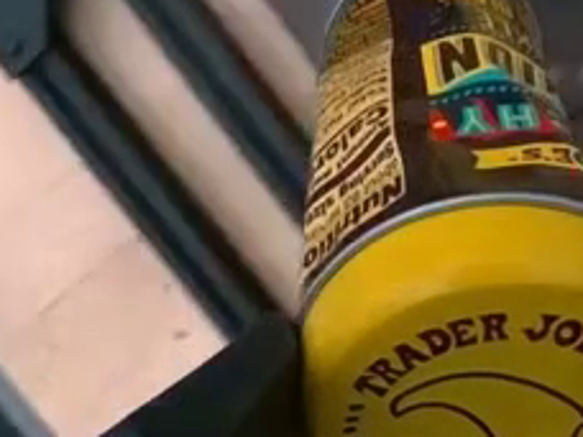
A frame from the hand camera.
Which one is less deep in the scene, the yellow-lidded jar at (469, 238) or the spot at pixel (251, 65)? The yellow-lidded jar at (469, 238).
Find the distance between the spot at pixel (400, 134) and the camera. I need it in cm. About 10.5 cm.
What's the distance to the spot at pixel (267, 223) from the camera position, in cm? About 33.7 cm.
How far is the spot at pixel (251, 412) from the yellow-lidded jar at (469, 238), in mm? About 27 mm.
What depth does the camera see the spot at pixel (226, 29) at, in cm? About 32.4 cm.
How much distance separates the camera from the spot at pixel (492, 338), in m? About 0.082 m.
